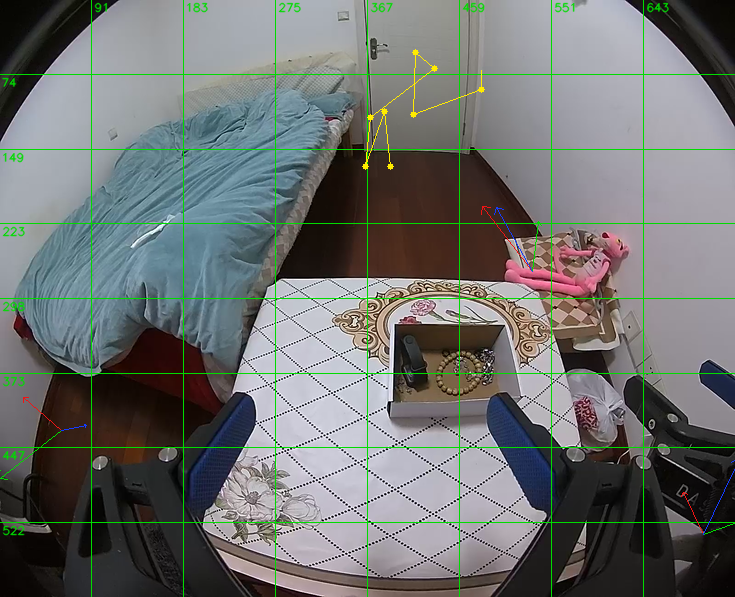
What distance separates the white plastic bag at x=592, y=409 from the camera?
23.1 inches
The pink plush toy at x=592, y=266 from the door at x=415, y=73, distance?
76.8 inches
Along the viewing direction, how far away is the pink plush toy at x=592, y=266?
28.7 inches
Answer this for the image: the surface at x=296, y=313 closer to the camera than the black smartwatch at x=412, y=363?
no
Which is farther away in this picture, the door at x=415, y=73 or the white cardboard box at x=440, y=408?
the door
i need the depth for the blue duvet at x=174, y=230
16.9 inches
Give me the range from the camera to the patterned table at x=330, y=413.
15.6 inches
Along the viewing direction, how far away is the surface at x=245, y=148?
34.4 inches
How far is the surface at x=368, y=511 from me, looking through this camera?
12.0 inches
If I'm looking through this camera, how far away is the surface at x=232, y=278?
18.0 inches
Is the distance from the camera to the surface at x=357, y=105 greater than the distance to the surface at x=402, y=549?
yes
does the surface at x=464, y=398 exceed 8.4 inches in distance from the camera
yes
